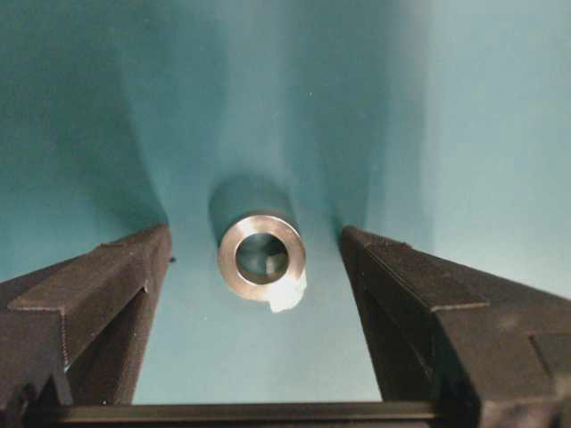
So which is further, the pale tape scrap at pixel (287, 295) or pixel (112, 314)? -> Probably the pale tape scrap at pixel (287, 295).
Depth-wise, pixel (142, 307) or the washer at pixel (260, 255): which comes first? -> Closer: pixel (142, 307)
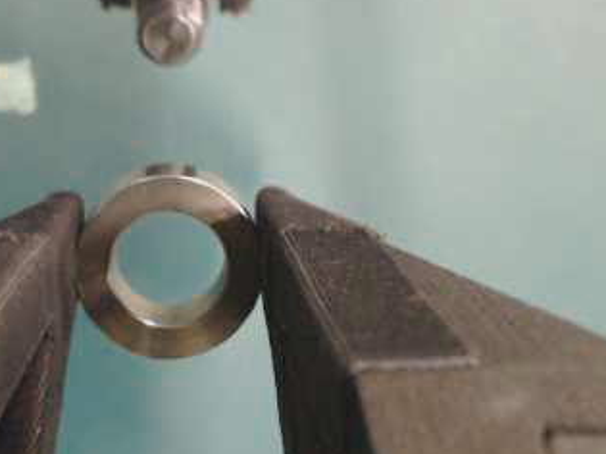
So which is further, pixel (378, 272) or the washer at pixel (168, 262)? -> Probably the washer at pixel (168, 262).
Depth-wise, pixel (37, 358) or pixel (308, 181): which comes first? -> Closer: pixel (37, 358)
